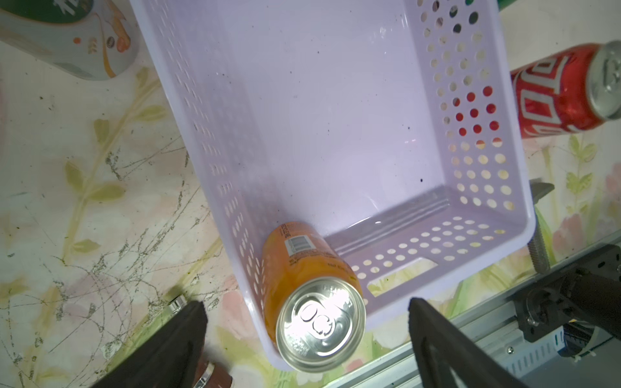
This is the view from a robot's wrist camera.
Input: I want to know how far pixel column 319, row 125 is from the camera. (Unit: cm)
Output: 23.3 centimeters or so.
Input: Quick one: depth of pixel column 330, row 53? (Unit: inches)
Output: It's roughly 9.1 inches from the lens.
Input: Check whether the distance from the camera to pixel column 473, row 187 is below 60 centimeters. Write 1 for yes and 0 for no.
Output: 1
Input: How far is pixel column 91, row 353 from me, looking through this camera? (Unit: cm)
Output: 20.6 centimeters, roughly.
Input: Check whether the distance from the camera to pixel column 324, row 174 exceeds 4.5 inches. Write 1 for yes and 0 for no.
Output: 1
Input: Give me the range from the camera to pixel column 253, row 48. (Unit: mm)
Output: It's 215 millimeters away.
